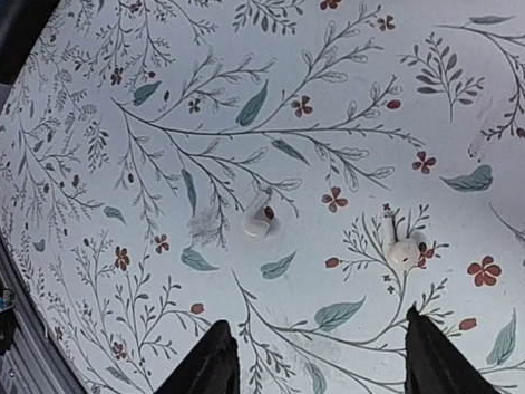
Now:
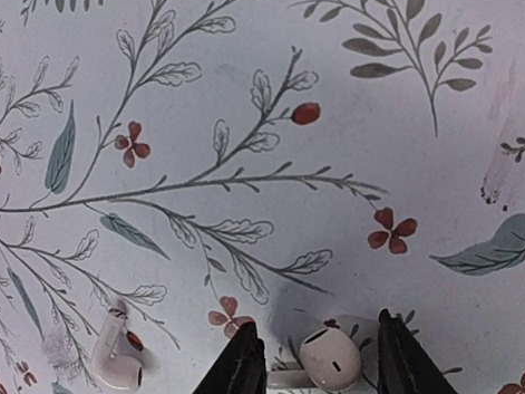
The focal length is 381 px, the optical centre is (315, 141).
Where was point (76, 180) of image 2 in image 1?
[260, 120]
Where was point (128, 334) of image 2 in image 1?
[266, 208]
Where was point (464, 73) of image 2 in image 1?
[468, 97]
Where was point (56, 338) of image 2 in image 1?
[206, 214]
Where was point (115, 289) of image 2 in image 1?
[268, 181]
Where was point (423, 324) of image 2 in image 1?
[431, 213]
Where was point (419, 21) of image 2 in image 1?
[452, 71]
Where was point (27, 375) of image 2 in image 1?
[161, 245]
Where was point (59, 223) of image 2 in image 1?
[239, 143]
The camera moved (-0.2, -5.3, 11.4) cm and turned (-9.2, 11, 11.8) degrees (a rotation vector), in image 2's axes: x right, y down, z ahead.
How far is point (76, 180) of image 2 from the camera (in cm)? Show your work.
Same point in image 1: (260, 120)
Lens distortion: too large to triangulate
Depth by eye ≈ 11.7 cm
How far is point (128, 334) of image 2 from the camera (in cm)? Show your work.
Same point in image 1: (266, 208)
Lens distortion: too large to triangulate
Depth by eye ≈ 11.1 cm
